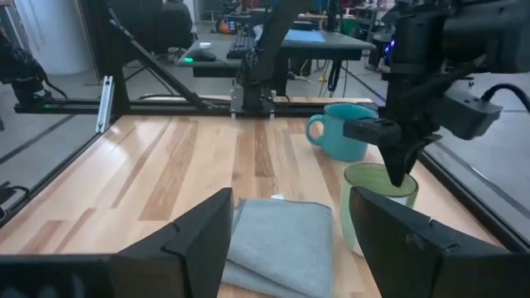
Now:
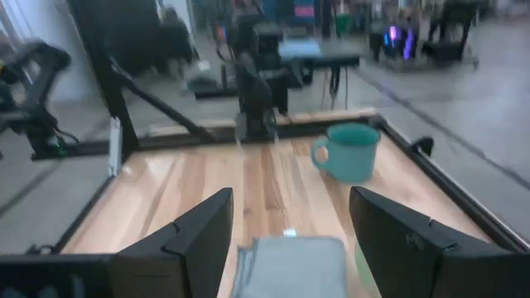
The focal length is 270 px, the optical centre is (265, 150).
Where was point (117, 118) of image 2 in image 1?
[110, 76]
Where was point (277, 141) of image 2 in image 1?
[273, 118]
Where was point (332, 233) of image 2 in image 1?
[321, 201]
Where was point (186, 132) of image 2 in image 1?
[181, 99]
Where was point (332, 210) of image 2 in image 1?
[322, 182]
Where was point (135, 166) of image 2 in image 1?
[123, 127]
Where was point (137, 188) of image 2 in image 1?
[124, 146]
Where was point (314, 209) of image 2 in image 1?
[304, 179]
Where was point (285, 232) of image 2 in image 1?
[273, 195]
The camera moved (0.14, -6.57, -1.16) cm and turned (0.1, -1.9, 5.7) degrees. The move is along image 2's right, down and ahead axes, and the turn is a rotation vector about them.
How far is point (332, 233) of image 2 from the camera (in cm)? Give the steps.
In image 1: (321, 201)
Lens distortion: small
With the camera's turn undone = (321, 201) rotated by (-0.1, 1.9, -5.7) degrees = (335, 196)
Parallax in y = 196 - 233 = -37 px
Pixels from centre = 196 - 150 = 46 px
Depth = (focal length × move down - pixels from centre × move ahead) / parallax = (270 × (-6.57) - 46 × (-1.16)) / (-37) = (-1773.9 - (-53.36)) / (-37) = -1720.54 / (-37) = 46.5 cm
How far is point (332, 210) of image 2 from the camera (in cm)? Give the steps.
In image 1: (322, 182)
Lens distortion: small
With the camera's turn undone = (322, 182) rotated by (-0.1, 1.9, -5.7) degrees = (334, 176)
Parallax in y = 176 - 210 = -34 px
Pixels from centre = 176 - 150 = 26 px
Depth = (focal length × move down - pixels from centre × move ahead) / parallax = (270 × (-6.57) - 26 × (-1.16)) / (-34) = (-1773.9 - (-30.16)) / (-34) = -1743.74 / (-34) = 51.3 cm
